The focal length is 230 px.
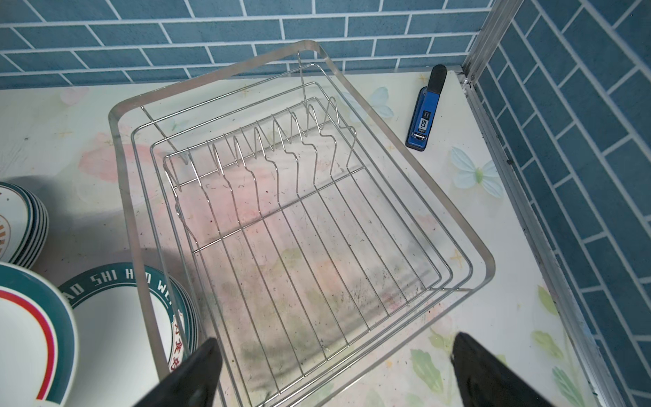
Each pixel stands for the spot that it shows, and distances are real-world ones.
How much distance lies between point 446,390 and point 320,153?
14.61 inches

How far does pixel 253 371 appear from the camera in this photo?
28.6 cm

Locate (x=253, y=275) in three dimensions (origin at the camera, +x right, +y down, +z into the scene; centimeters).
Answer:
(-10.2, 9.8, 33.6)

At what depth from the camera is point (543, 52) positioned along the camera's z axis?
1.305 ft

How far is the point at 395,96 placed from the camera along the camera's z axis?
0.49 m

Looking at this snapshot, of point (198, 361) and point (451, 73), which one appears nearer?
point (198, 361)

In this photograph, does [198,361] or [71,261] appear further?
[71,261]

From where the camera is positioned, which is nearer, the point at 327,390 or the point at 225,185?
the point at 327,390

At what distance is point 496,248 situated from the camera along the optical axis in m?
0.35

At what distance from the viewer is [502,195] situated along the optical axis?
39.2 centimetres

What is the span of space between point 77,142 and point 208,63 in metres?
0.28

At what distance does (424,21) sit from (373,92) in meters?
0.16

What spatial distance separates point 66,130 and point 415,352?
2.249ft

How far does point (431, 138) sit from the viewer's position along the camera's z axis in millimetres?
445

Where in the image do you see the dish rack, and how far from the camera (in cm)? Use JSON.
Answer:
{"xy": [301, 247], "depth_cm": 35.3}

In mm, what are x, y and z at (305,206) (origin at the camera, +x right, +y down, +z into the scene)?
(-31, 7, 381)

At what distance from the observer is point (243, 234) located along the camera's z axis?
36.4 cm

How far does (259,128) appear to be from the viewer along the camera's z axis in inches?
17.96
